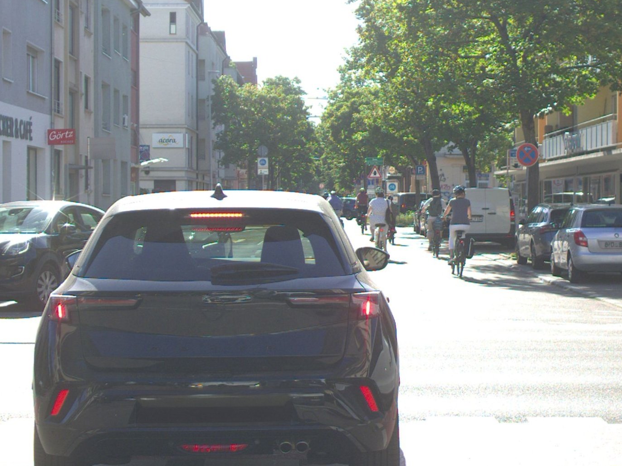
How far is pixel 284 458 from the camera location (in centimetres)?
760

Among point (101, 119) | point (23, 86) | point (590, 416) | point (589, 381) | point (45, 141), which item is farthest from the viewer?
point (101, 119)

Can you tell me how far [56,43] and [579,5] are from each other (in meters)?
16.9

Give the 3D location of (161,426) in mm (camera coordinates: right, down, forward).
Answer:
(-648, 835, 6749)

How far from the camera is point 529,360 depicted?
14065 millimetres

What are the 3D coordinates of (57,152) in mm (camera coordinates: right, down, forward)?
(-7538, -2385, 46194)

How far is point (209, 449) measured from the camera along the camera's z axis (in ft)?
22.8

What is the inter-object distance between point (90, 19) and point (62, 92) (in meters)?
7.05

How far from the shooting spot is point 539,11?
35.9 m

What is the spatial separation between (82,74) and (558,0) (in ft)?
64.2

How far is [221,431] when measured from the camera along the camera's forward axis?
22.8 feet

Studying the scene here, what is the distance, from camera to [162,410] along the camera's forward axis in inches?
265

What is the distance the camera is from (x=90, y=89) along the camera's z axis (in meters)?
52.5

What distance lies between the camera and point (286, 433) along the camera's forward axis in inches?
269

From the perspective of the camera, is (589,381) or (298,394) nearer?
(298,394)

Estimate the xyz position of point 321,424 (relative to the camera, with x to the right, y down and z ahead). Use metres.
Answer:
(0.05, 0.86, 7.01)

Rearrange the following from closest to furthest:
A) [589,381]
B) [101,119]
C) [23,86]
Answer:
[589,381], [23,86], [101,119]

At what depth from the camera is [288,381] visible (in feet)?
23.1

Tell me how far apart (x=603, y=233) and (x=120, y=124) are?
34.3 meters

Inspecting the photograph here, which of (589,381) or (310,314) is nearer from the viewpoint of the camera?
(310,314)

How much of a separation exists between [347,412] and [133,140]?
57.3 metres

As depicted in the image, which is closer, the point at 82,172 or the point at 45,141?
the point at 45,141

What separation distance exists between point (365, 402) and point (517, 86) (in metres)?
32.8
